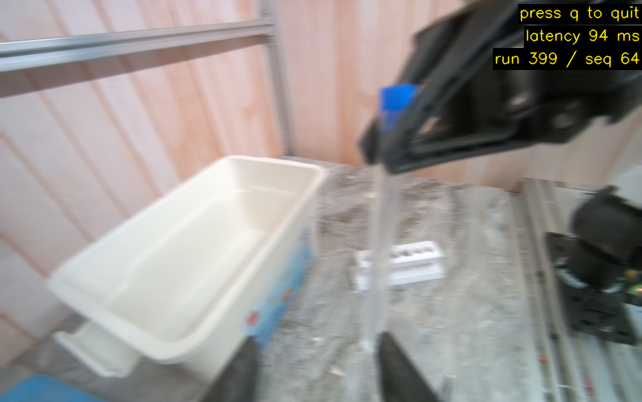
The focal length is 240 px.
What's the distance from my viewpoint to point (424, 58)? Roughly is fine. It's roughly 5 inches from the lens.
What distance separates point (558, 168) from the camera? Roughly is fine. I'd say 24 inches.
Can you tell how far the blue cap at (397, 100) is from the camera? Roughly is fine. Its depth is about 5 inches.
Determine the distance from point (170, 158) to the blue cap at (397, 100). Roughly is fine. Approximately 23 inches.
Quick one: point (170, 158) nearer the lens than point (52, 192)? No.
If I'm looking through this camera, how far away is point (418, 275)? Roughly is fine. It's 17 inches away.
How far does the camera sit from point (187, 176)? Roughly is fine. Looks like 24 inches.
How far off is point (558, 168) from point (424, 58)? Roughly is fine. The distance is about 28 inches.
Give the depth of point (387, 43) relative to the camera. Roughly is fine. Maybe 25 inches.
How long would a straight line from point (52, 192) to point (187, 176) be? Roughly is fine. About 10 inches, straight-line.
